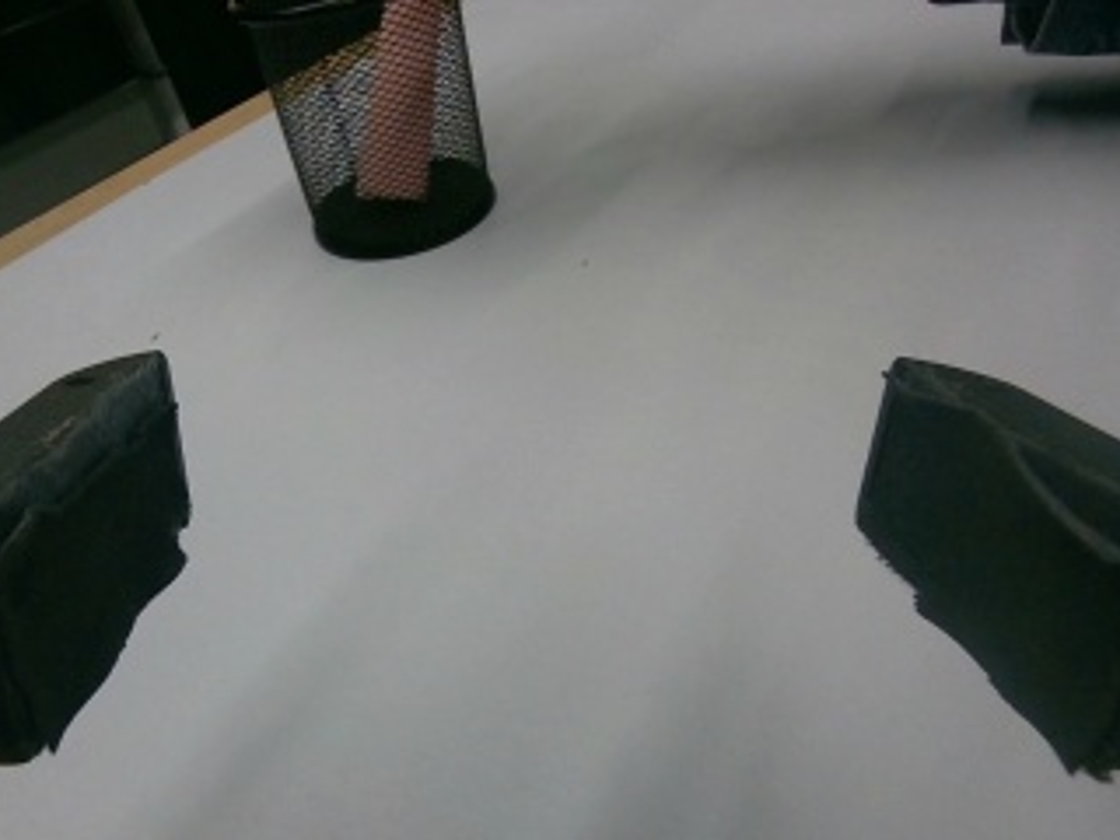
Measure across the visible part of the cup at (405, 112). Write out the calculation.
True size ≈ 7.5 cm
Endpoints: (283, 135), (472, 101)
Size in the image = √((472 - 283)² + (135 - 101)²) = 192 px
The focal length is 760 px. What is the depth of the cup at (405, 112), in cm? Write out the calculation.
Distance from the camera = focal length × true size / size in the image = 760 × 7.5 / 192 = 29.7 cm
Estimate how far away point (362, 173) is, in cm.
29.6
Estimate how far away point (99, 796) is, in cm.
15.9
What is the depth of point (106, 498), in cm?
8.1
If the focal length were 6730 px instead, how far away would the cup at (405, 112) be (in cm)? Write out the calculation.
Distance from the camera = focal length × true size / size in the image = 6730 × 7.5 / 192 = 262.9 cm
